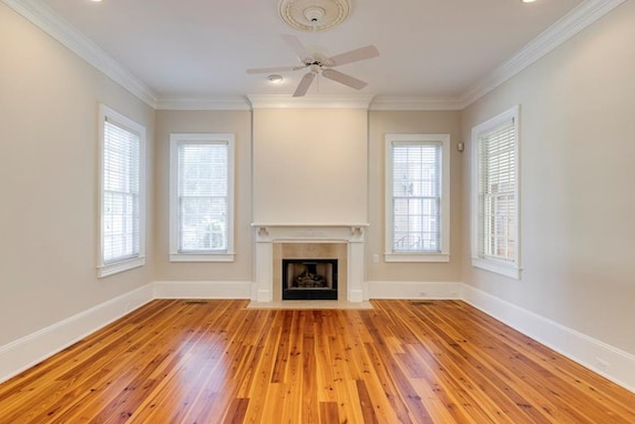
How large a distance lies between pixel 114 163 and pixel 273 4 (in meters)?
2.68

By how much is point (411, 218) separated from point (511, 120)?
1867 mm

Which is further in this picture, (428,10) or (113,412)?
(428,10)

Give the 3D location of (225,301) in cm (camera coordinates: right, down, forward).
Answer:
(-136, 132, 487)

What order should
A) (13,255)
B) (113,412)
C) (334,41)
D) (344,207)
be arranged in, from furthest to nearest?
1. (344,207)
2. (334,41)
3. (13,255)
4. (113,412)

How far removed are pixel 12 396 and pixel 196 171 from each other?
11.3ft

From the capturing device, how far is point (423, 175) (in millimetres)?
5233

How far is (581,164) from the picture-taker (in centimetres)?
295

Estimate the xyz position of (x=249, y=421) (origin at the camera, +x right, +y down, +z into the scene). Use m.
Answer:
(-0.42, 1.28, 2.01)

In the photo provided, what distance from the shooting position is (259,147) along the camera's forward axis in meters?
4.94

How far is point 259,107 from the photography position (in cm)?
493

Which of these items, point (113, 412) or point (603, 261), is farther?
point (603, 261)

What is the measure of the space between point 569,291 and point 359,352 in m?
1.96

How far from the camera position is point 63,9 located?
281 cm

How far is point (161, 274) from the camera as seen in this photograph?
4.99m

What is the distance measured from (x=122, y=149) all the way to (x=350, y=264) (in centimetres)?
343

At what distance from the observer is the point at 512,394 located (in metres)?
2.39

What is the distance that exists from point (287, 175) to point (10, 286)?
3.30 metres

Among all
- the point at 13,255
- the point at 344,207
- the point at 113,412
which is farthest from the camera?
the point at 344,207

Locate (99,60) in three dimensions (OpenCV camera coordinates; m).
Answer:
(-2.36, -1.63, 3.56)

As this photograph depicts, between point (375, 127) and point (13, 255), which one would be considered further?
point (375, 127)

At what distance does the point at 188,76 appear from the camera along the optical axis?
418 cm

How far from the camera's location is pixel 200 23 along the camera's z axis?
9.95 ft
